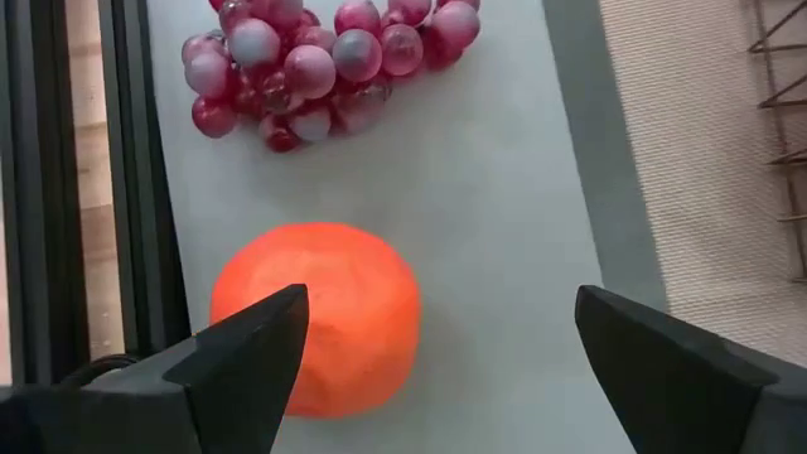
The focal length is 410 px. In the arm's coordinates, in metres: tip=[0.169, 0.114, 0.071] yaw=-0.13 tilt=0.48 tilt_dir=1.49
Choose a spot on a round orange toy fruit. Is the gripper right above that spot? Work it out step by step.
Round orange toy fruit: at (332, 257)
Going straight down, the gripper lands at: (436, 294)
Offset right in the image ≈ -0.032 m
Offset up in the image ≈ 0.012 m
Image right, in the arm's axes = (cos(yaw), sin(yaw)) = (cos(-0.13), sin(-0.13)) = (0.992, -0.130)
Image up, in the arm's axes = (-sin(yaw), cos(yaw)) = (0.130, 0.992)
Move = offset right × image right + offset up × image up = -0.032 × (0.992, -0.130) + 0.012 × (0.130, 0.992) = (-0.030, 0.016) m
Goal = tip + move = (0.169, 0.114) + (-0.030, 0.016) = (0.139, 0.130) m
Distance to move = √((-0.030)² + 0.016²) = 0.034 m
Lined up (within 0.02 m)? 0.034 ≥ 0.02, so no
